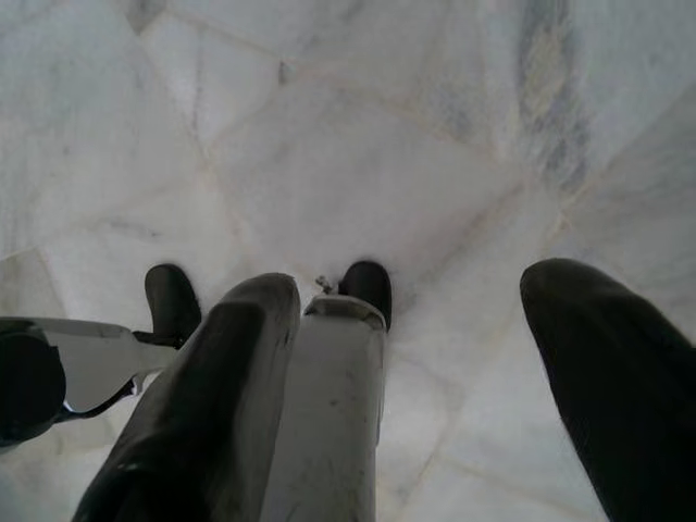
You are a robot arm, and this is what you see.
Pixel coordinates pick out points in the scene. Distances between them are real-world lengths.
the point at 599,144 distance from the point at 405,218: 268 mm.
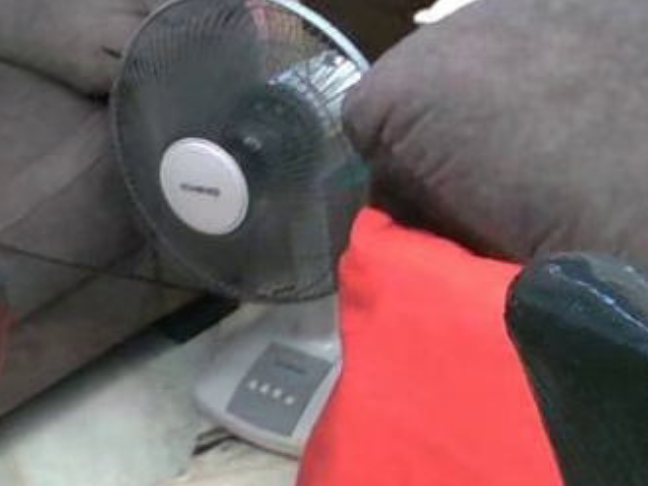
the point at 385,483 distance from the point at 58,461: 642 mm.
